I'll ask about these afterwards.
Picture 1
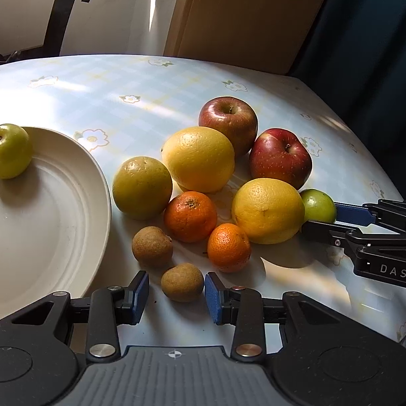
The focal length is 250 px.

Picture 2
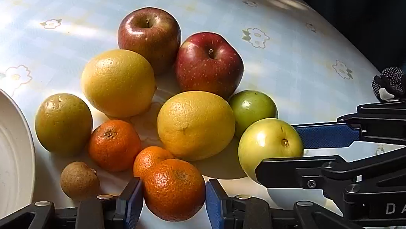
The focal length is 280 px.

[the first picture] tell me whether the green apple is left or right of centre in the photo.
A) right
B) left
B)
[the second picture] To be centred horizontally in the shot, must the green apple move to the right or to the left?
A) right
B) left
B)
